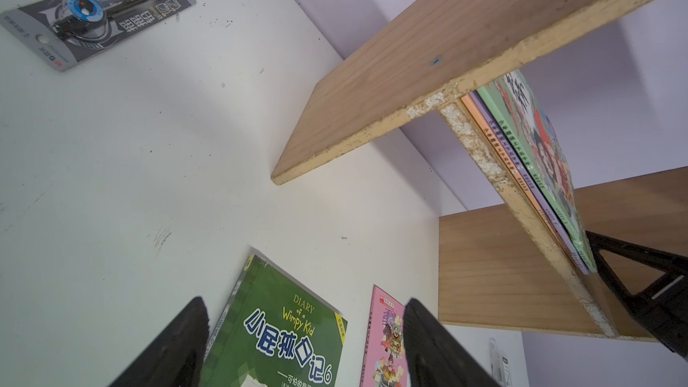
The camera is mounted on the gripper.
Prompt: where's the pen pack located at x=96, y=11 from the tool tip, lateral vertical and depth
(Unit: cm)
Response: Left by 20.2 cm / up by 8.9 cm / forward by 22.8 cm

